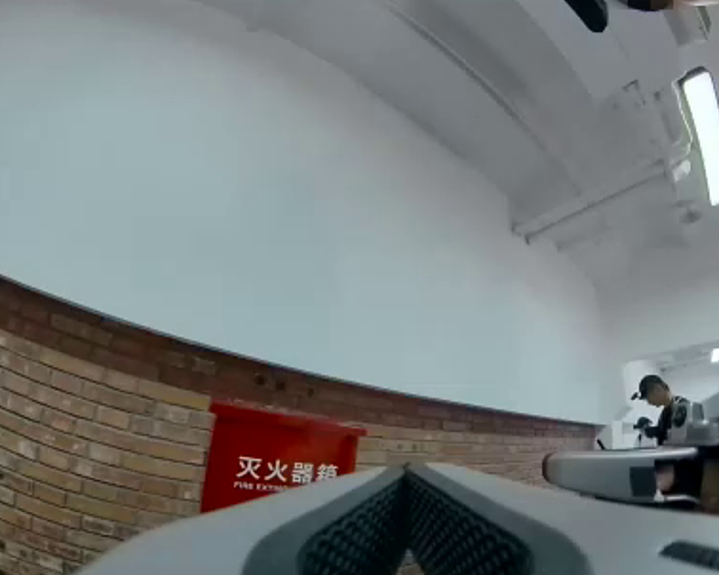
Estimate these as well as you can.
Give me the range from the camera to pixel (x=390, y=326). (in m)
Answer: About 1.19 m
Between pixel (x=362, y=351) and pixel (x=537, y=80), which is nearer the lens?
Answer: Pixel (x=362, y=351)
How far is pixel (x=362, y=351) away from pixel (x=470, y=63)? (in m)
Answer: About 1.75 m
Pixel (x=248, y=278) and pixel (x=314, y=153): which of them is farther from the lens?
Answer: Pixel (x=314, y=153)
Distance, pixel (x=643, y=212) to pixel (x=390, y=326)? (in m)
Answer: About 2.89 m
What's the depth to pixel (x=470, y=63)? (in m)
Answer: About 1.43 m
